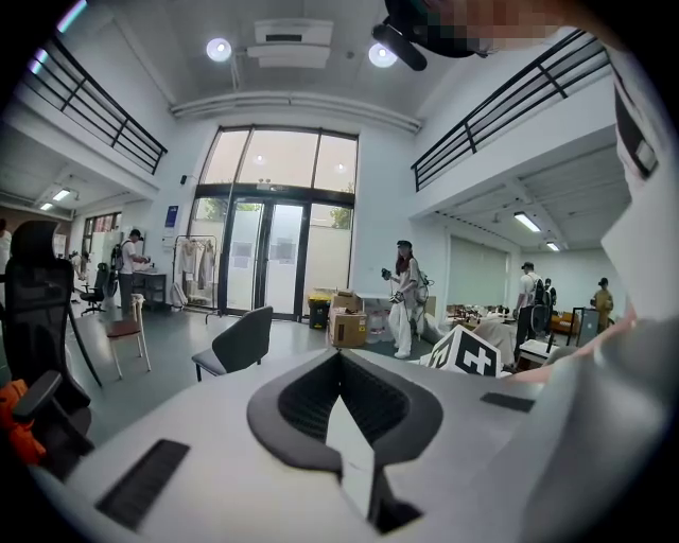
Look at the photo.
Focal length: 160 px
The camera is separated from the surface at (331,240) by 11 feet.
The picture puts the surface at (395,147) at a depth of 10 feet.
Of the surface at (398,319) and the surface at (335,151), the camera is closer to the surface at (398,319).
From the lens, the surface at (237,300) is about 10 feet away.
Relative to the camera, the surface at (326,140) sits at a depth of 10 feet.
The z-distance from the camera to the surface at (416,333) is 9 feet.
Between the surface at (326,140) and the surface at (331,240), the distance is 8 feet.
